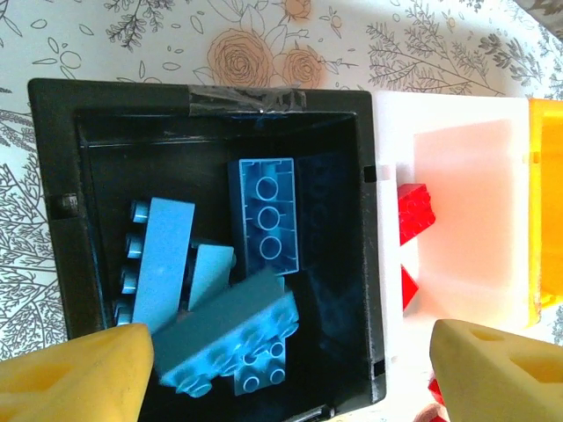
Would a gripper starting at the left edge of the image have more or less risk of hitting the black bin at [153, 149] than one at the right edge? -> More.
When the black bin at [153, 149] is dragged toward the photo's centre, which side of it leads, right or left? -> Right.
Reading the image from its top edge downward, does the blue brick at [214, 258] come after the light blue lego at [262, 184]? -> Yes.
